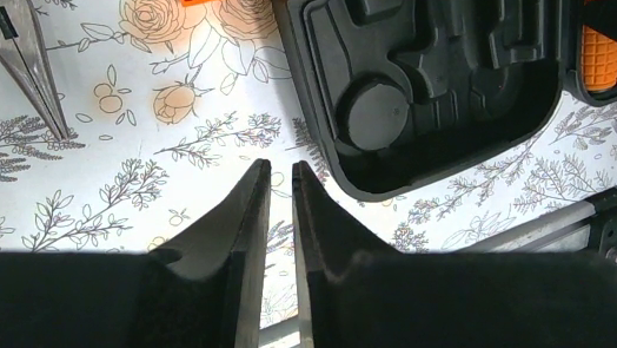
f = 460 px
### Suppose a check flags an error unless the screwdriver at pixel column 599, row 51 sits right of the gripper from the camera's view. Would the check pass?
Yes.

### To protect a centred gripper from the screwdriver at pixel column 599, row 51, on which side should a bumper pad go, right or left?
Right.

